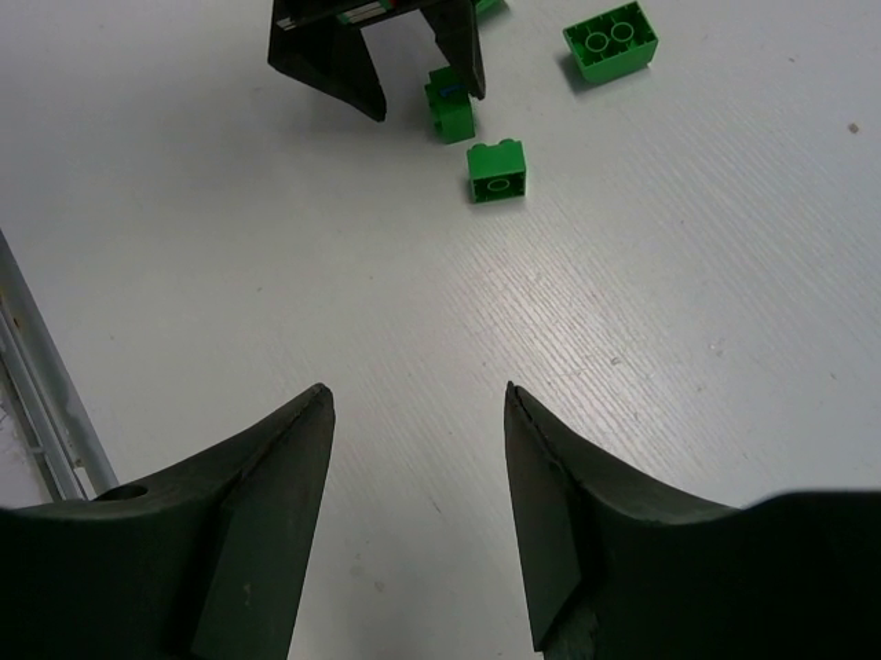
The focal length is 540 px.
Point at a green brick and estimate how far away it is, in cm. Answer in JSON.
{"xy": [613, 44], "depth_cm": 32.0}
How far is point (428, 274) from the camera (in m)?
0.33
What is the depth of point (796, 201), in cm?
30.8
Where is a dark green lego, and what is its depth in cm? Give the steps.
Pixel: (445, 90)
Edge pixels: (441, 69), (459, 141)
Size in the image = sqrt((459 - 441)^2 + (141 - 69)^2) = 74 px
Actual size ≈ 4.2 cm
Distance from the camera = focal length * actual size / size in the image = 540 * 4.2 / 74 = 30.6 cm
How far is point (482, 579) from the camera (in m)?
0.29
